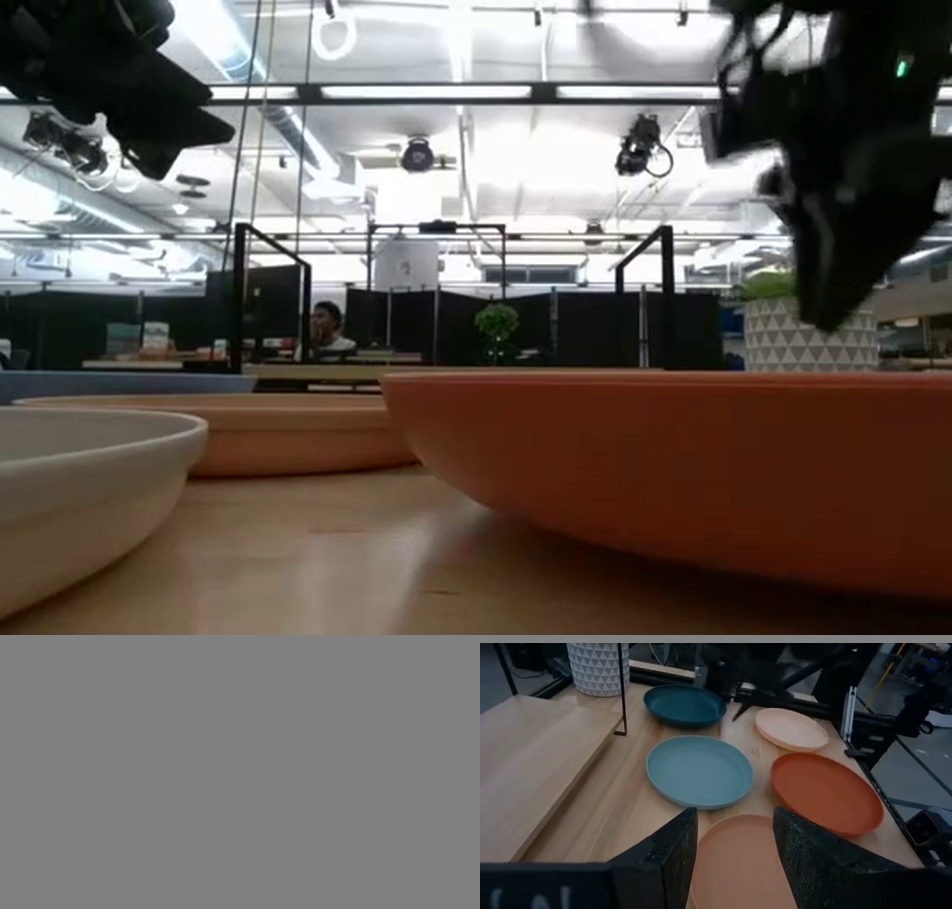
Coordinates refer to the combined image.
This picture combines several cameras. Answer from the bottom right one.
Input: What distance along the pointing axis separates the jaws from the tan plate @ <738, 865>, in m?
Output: Approximately 0.151 m
